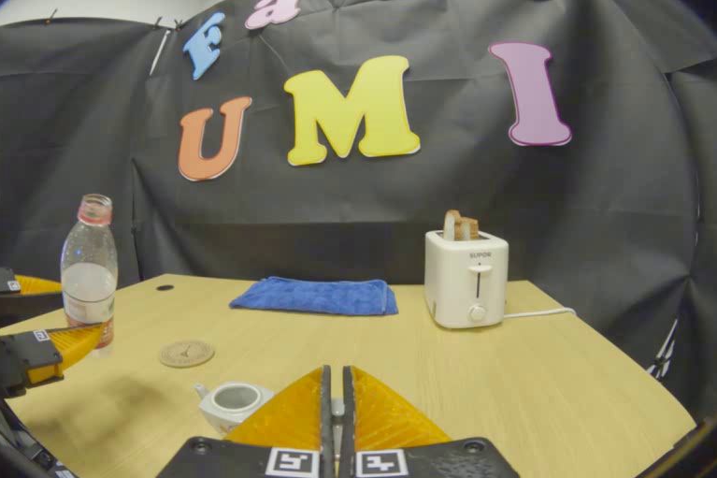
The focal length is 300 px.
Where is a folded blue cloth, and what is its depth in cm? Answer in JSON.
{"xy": [316, 295], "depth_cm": 63.8}
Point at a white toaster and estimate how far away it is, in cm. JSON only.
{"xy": [466, 278], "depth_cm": 43.5}
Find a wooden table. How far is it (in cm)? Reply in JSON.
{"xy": [489, 381], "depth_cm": 29.5}
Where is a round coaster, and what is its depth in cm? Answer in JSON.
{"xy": [187, 354], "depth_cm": 38.9}
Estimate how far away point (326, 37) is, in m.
0.71
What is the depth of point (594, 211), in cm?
49.5
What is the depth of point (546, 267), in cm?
58.5
